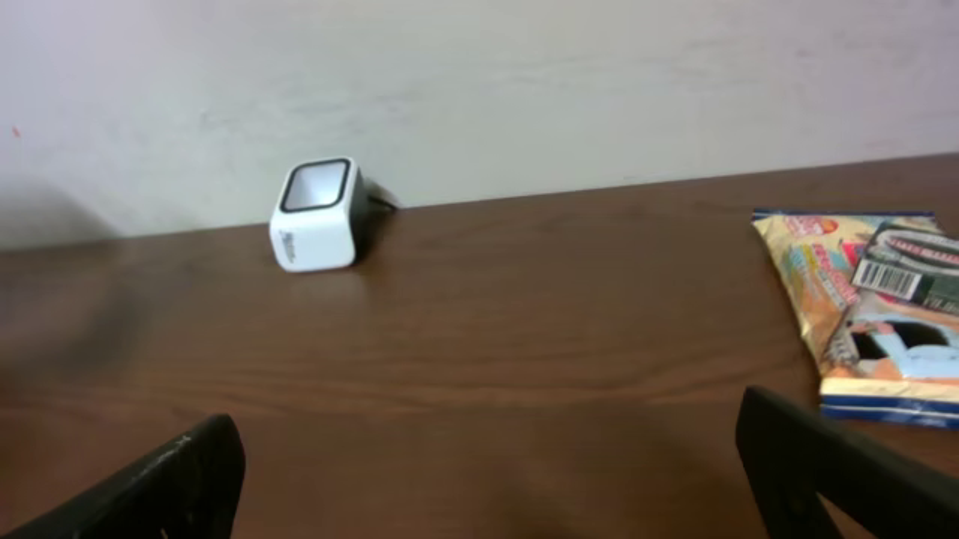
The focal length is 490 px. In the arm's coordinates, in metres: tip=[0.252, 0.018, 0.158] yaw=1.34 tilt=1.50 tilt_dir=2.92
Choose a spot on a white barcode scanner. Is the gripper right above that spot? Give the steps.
White barcode scanner: pixel (318, 223)
Going straight down, the gripper lands: below the image
Error right in the image ≈ -0.179 m
Error up in the image ≈ 0.390 m
Image right, in the arm's axes = (cos(yaw), sin(yaw)) = (cos(1.34), sin(1.34)) = (0.229, 0.973)
Image up, in the arm's axes = (-sin(yaw), cos(yaw)) = (-0.973, 0.229)
Move = error right × image right + error up × image up = -0.179 × (0.229, 0.973) + 0.390 × (-0.973, 0.229) = (-0.420, -0.085) m
New position = tip + move = (0.252, 0.018) + (-0.420, -0.085) = (-0.168, -0.067) m
Length of the move = √((-0.420)² + (-0.085)²) = 0.429 m
Lined up (within 0.02 m)? 0.429 ≥ 0.02, so no
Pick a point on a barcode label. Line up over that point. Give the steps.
Barcode label: pixel (880, 277)
Going straight down, the gripper lands: below the image
Error right in the image ≈ 0.241 m
Error up in the image ≈ 0.199 m
Image right, in the arm's axes = (cos(yaw), sin(yaw)) = (cos(1.34), sin(1.34)) = (0.229, 0.973)
Image up, in the arm's axes = (-sin(yaw), cos(yaw)) = (-0.973, 0.229)
Move = error right × image right + error up × image up = 0.241 × (0.229, 0.973) + 0.199 × (-0.973, 0.229) = (-0.138, 0.280) m
New position = tip + move = (0.252, 0.018) + (-0.138, 0.280) = (0.114, 0.298) m
Length of the move = √((-0.138)² + 0.280²) = 0.312 m
Already lined up (within 0.02 m)? 0.312 ≥ 0.02, so no
